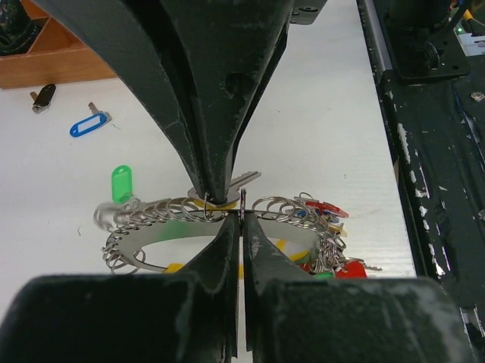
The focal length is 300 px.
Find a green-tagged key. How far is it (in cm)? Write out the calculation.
Location: (122, 181)
Opposite edges: (111, 184), (132, 184)
Apparent size = 132 − 111 = 21 px
True size ≈ 2.3 cm
Depth = focal length × true size ÷ apparent size = 300 × 2.3 ÷ 21 = 32.9 cm
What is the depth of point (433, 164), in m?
0.27
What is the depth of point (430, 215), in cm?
24.4
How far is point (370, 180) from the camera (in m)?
0.27
